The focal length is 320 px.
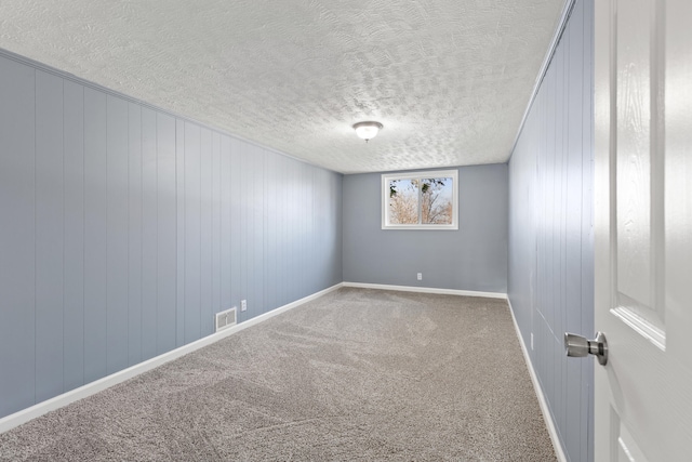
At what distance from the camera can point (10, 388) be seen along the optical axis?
1995 millimetres

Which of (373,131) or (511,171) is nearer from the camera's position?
(373,131)

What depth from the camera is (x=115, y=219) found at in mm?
2602

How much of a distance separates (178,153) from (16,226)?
143cm

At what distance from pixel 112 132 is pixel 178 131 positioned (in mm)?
641

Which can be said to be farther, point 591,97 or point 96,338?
point 96,338

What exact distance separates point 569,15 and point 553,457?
7.55 ft

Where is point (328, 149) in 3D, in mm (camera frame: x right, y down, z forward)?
(-251, -1143, 4508)

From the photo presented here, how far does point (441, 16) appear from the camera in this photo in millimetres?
1659

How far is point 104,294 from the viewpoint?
251 cm

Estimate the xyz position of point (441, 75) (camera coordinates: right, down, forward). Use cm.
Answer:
(69, -112, 230)

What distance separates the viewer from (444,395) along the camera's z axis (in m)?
2.41

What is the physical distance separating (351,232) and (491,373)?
417 centimetres

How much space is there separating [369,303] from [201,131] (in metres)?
3.46

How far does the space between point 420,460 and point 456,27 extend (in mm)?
2371

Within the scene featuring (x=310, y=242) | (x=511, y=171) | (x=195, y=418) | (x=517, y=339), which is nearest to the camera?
(x=195, y=418)

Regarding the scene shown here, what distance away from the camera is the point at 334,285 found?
20.7ft

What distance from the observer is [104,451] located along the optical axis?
1.80m

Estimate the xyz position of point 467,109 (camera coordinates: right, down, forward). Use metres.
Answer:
(1.14, -1.13, 2.99)

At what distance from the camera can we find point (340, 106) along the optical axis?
9.52ft

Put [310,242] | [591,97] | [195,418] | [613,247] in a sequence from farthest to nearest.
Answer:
[310,242] → [195,418] → [591,97] → [613,247]

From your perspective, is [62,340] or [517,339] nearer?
[62,340]

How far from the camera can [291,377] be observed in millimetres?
2711
